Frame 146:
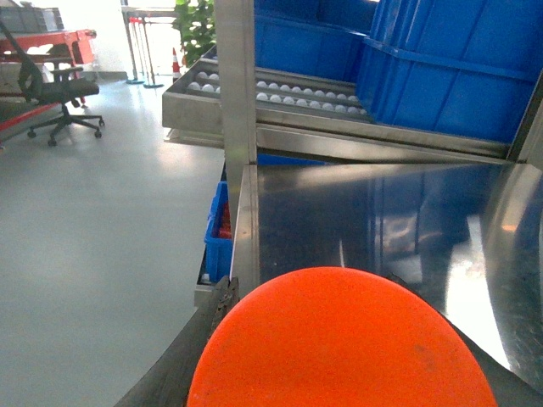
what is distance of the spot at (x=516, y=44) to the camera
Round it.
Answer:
Roughly 70 cm.
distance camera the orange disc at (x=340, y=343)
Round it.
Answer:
The camera is 6 cm from the orange disc at (x=340, y=343).
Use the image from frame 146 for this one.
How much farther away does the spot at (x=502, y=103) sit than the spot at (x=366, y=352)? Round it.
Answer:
Just about 69 cm.
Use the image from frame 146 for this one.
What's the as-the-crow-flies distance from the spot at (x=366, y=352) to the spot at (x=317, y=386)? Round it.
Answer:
I'd say 1 cm.
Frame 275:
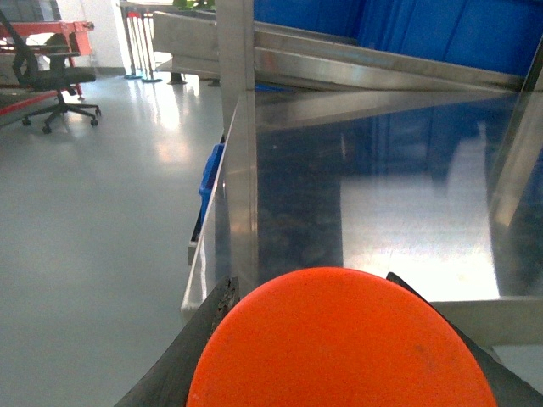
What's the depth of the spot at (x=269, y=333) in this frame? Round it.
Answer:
Roughly 6 cm.
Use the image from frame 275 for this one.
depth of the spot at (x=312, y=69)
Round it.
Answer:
The depth is 67 cm.
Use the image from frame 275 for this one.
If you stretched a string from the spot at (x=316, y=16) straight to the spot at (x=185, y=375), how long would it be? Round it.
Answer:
I'd say 126 cm.
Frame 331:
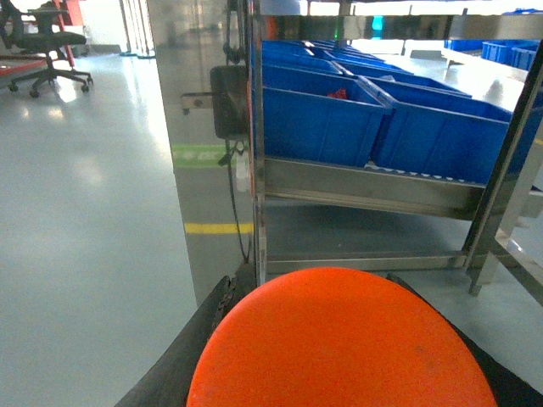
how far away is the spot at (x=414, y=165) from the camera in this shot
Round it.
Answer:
The depth is 90 cm.
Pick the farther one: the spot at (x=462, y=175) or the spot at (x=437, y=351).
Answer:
the spot at (x=462, y=175)
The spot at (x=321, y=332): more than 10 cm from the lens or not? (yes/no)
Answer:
No.
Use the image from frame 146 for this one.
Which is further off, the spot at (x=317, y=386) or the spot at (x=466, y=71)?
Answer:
Probably the spot at (x=466, y=71).
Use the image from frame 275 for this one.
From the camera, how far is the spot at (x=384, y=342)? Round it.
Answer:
6 cm, roughly.
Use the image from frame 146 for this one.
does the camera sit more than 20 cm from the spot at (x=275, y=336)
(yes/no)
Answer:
No.
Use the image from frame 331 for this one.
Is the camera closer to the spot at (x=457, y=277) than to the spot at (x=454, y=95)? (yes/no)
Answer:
Yes.
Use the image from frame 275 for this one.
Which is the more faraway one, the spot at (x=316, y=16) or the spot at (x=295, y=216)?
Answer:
The spot at (x=316, y=16) is more distant.
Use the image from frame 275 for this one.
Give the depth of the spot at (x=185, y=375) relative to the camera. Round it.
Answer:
The depth is 6 cm.
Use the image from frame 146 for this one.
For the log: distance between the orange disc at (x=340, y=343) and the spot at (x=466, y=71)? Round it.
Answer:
About 83 cm, straight-line.
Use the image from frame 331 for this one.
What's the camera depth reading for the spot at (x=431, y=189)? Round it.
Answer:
Its depth is about 88 cm.
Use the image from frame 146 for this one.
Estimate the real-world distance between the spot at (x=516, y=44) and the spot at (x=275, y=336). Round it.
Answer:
Looks like 88 cm.
